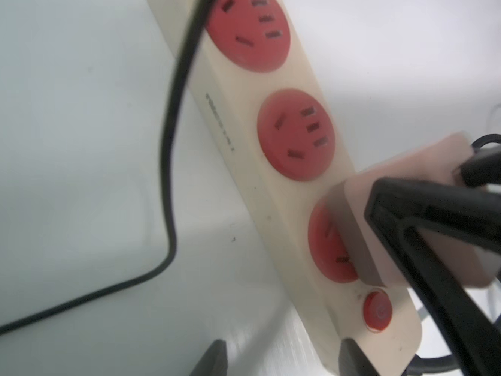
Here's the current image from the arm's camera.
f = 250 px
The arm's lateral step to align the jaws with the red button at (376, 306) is 4.1 cm to the right.
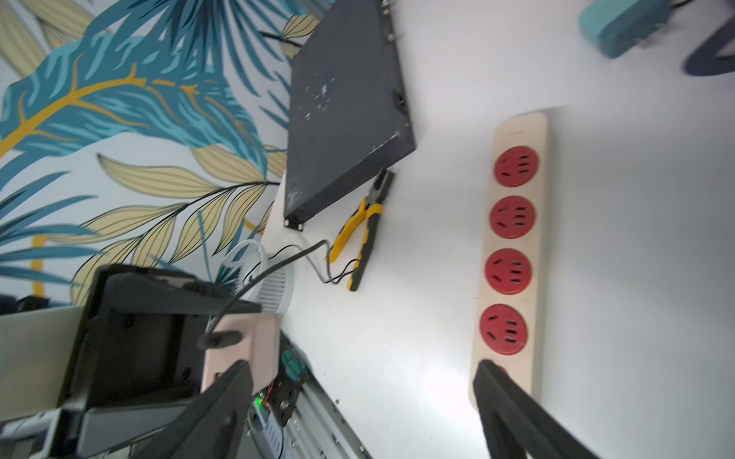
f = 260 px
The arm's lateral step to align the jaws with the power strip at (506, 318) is 11.8 cm to the right.
